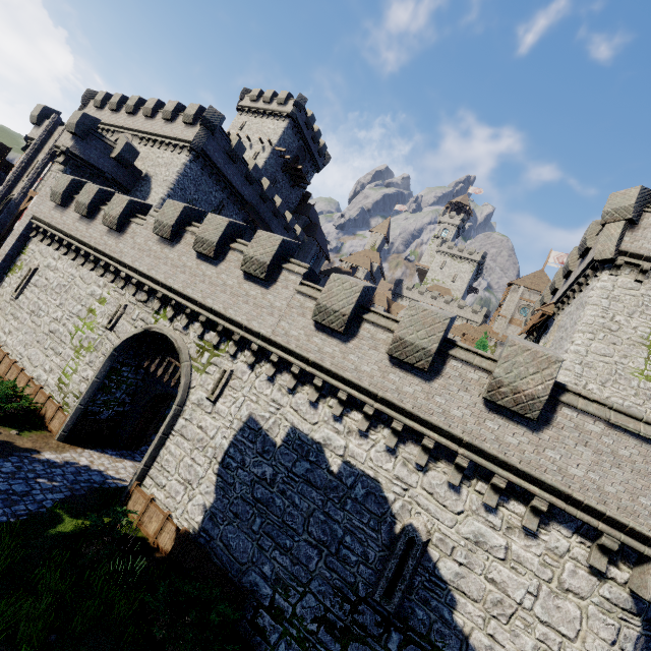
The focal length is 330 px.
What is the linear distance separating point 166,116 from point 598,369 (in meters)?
37.6

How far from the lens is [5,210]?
86.1ft

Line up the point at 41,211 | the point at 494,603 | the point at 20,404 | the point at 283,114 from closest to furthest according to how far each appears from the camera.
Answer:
the point at 494,603
the point at 20,404
the point at 41,211
the point at 283,114

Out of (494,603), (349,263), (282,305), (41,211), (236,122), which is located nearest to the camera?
(494,603)

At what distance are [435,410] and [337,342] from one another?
3855 millimetres

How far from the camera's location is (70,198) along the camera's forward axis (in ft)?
65.1

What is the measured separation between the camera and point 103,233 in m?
17.7

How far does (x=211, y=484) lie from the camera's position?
11.8 meters

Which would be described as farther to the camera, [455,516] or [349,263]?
[349,263]

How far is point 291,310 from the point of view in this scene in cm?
1236

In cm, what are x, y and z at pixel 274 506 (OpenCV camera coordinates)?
(-172, 603, 1088)

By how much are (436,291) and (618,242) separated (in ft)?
191

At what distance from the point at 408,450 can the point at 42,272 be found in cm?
2264

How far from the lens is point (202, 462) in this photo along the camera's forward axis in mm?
12172

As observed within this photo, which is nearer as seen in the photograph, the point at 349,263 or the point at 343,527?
the point at 343,527

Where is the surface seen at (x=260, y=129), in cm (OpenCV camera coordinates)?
(-886, -2686, 4466)

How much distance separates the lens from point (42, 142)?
28.5 m

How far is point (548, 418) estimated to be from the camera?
873 centimetres

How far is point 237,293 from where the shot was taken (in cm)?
1341

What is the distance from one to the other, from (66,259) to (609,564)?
86.5 ft

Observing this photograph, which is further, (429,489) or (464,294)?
(464,294)

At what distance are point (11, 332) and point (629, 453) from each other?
27596 mm

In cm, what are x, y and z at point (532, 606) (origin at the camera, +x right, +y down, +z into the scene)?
(515, 699, 809)
